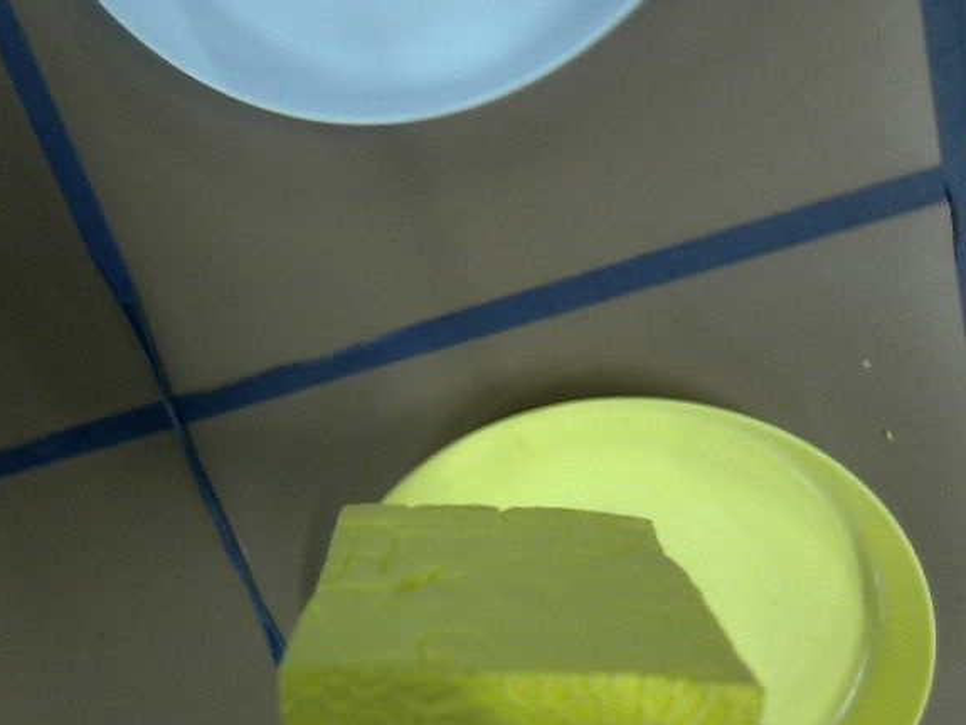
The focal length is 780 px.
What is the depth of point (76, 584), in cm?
29.1
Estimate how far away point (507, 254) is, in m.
0.232
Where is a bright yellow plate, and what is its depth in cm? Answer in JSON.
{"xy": [803, 564], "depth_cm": 25.8}
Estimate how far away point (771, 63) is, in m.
0.207
